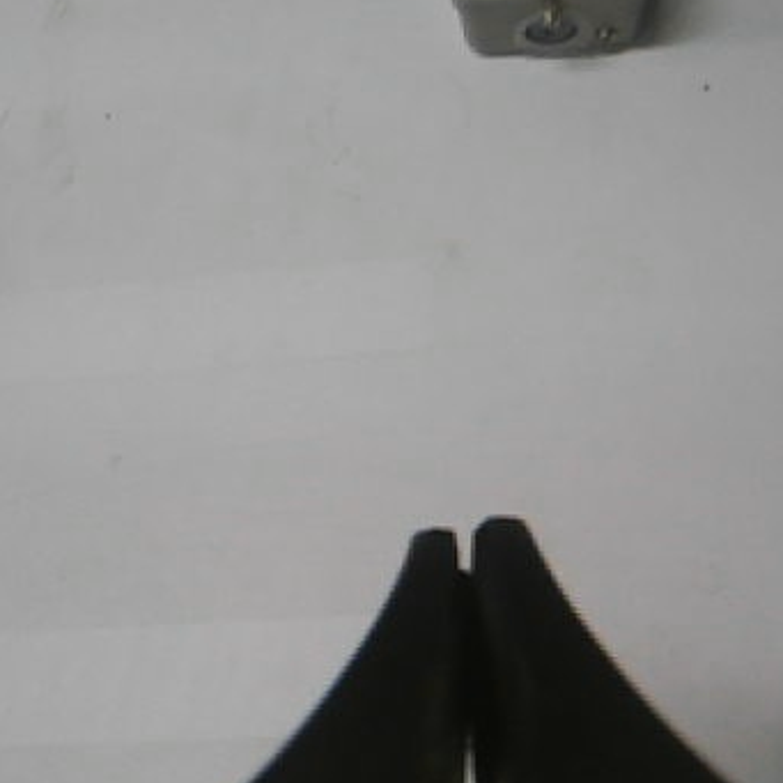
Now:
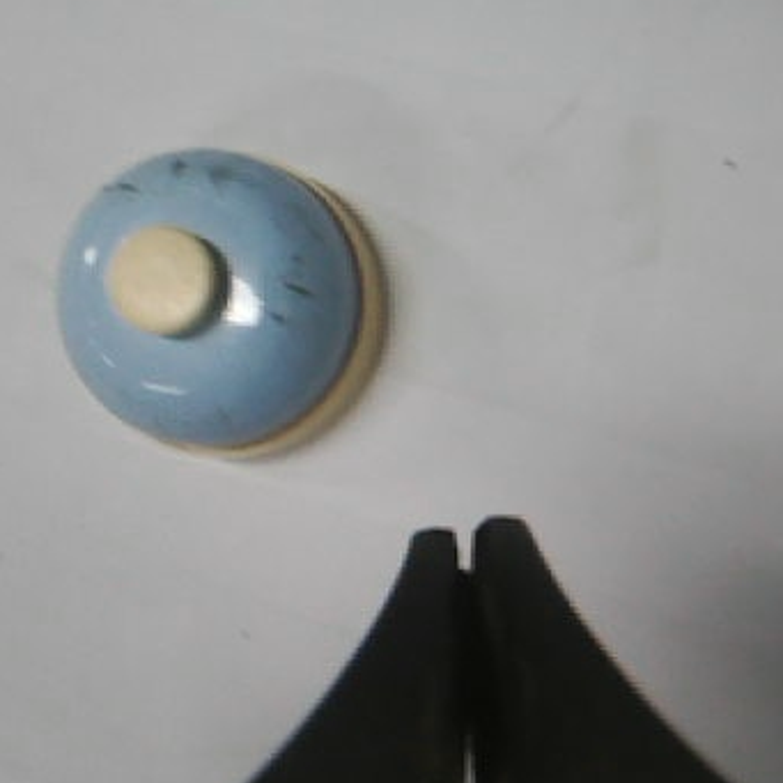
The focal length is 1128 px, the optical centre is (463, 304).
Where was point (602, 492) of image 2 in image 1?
[66, 326]
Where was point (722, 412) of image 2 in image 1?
[133, 255]
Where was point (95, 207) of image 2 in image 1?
out of view
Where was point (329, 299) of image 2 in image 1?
out of view
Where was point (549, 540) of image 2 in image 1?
[37, 366]
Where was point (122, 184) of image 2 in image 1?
out of view
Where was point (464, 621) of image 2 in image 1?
on the gripper
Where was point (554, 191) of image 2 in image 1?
[4, 166]
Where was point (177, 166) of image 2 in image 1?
out of view
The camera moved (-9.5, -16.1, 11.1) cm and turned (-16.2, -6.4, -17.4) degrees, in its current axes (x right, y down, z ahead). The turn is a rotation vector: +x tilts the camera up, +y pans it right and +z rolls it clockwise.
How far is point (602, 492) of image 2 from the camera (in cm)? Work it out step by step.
Match in image 1: (66, 326)
Lens distortion: small
Without the rotation = (66, 326) rotated by (16.2, 6.4, 17.4) degrees = (247, -96)
Shift in y = -96 - 492 = -588 px
Pixels from centre = -96 - 304 = -400 px
Depth = (focal length · move down - pixels from centre · move ahead) / shift = (1128 · (-16.1) - (-400) · 11.1) / (-588) = (-18160.8 - (-4440)) / (-588) = -13720.8 / (-588) = 23.3 cm
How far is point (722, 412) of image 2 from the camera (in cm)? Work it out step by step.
Match in image 1: (133, 255)
Lens distortion: small
Without the rotation = (133, 255) rotated by (16.2, 6.4, 17.4) degrees = (328, -151)
Shift in y = -151 - 412 = -563 px
Pixels from centre = -151 - 304 = -455 px
Depth = (focal length · move down - pixels from centre · move ahead) / shift = (1128 · (-16.1) - (-455) · 11.1) / (-563) = (-18160.8 - (-5050.5)) / (-563) = -13110.3 / (-563) = 23.3 cm
